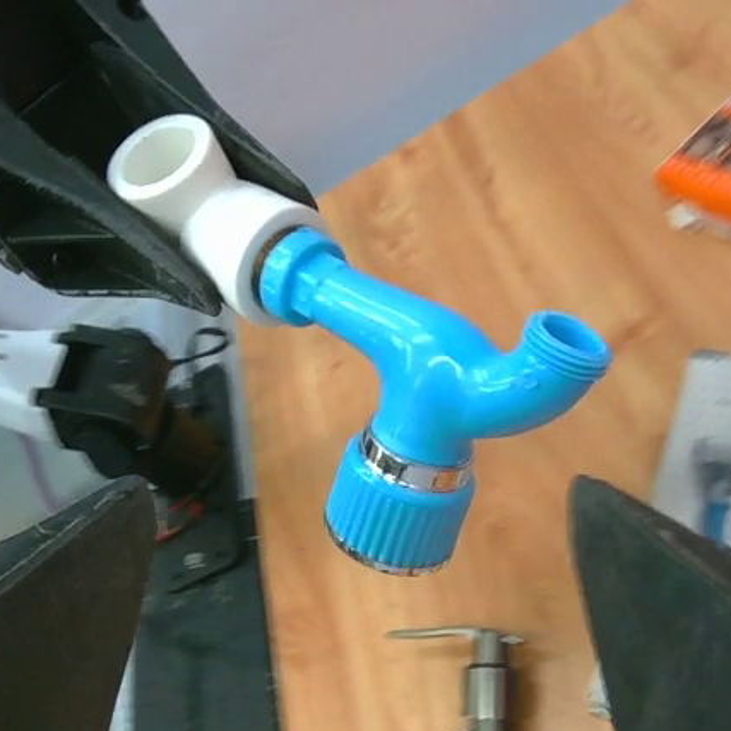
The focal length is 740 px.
[request] Which arrow key, right or left, moves a cursor on this image from the blue knob at (x=401, y=500) toward the white fitting at (x=168, y=170)?
[reply] left
[request] Suppose the blue knob at (x=401, y=500) slid a tiny bit right within the picture. Would its on-screen distance from the white fitting at (x=168, y=170) grow?
[reply] yes
